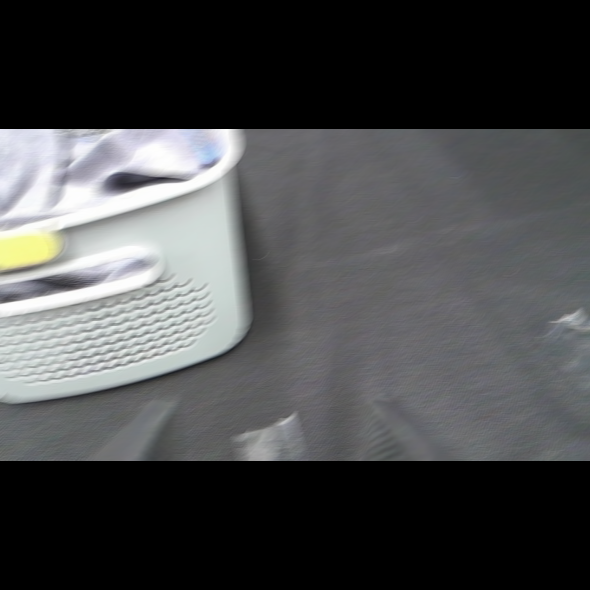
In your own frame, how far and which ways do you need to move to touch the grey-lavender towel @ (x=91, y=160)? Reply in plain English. 16.9 cm to the left, 3.1 cm up and 40.8 cm forward from the fingertips.
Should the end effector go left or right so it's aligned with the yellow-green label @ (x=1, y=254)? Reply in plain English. Pretty sure it's left.
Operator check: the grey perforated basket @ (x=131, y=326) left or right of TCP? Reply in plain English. Left!
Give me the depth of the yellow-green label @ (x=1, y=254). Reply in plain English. I'd say 27.8 cm.
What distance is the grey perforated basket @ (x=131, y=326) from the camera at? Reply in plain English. 36.5 cm, roughly.
